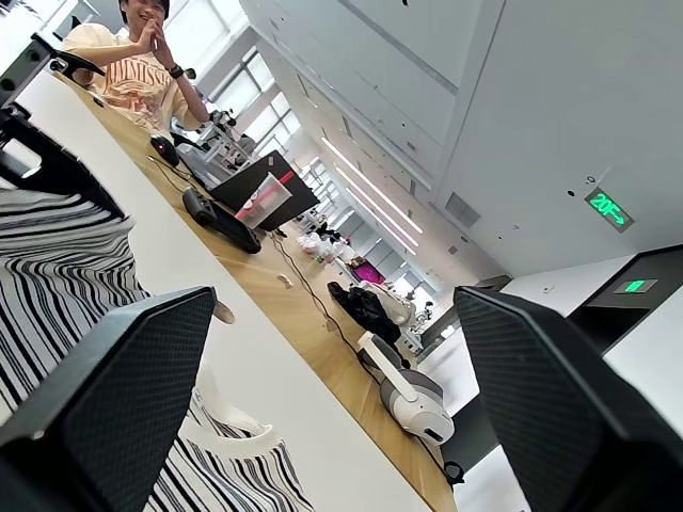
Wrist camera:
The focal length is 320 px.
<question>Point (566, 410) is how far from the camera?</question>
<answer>approximately 0.057 m</answer>
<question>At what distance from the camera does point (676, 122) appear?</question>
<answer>approximately 1.610 m</answer>
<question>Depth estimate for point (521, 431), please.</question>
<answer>approximately 0.069 m</answer>
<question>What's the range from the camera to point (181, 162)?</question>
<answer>approximately 0.946 m</answer>
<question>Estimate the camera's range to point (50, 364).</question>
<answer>approximately 0.206 m</answer>
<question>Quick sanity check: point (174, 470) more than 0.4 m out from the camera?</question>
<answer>no</answer>
